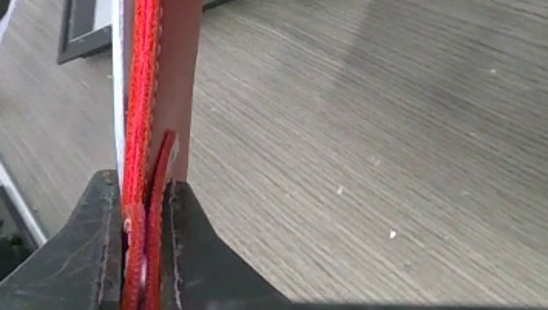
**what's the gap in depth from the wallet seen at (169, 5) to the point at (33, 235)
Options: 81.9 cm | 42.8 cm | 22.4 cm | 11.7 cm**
42.8 cm

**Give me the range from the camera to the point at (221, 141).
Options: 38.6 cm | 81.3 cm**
38.6 cm

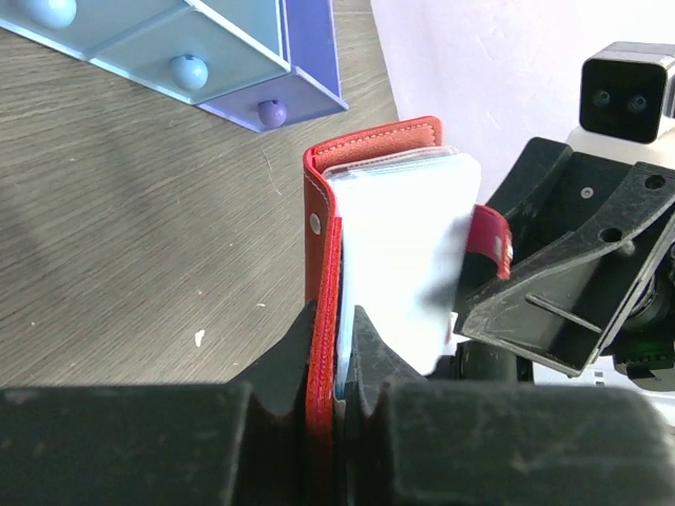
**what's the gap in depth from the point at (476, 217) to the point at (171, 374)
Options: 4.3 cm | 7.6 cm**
7.6 cm

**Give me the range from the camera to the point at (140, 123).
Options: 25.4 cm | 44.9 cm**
25.4 cm

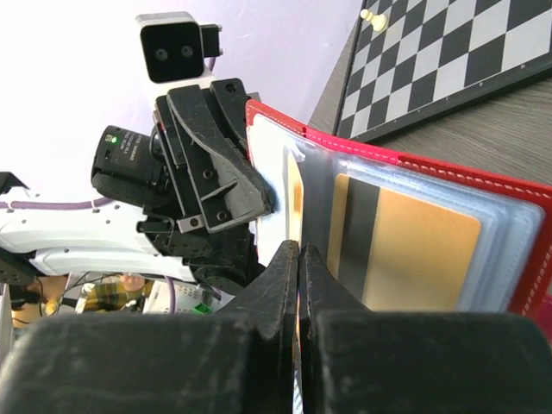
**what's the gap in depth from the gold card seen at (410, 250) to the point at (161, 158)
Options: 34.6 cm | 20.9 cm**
20.9 cm

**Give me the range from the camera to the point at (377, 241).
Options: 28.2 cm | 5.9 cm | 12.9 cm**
12.9 cm

